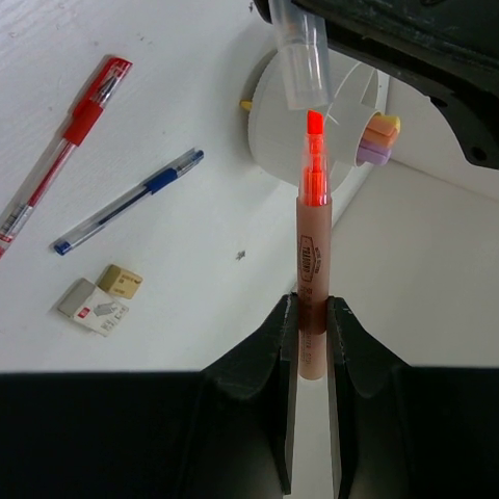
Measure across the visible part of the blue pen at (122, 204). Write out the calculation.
True span ~ 14.7 cm
Opposite edges: (55, 251), (201, 151)
Span in pixels = sqrt((201 - 55)**2 + (251 - 151)**2) = 177 px
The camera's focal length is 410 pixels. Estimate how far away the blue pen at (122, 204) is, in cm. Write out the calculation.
Distance = focal length * true span / span in pixels = 410 * 14.7 / 177 = 34.1 cm
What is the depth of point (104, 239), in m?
0.319
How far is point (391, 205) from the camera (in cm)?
91.3
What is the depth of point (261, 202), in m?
0.535
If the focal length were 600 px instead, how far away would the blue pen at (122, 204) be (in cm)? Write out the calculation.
Distance = focal length * true span / span in pixels = 600 * 14.7 / 177 = 49.8 cm
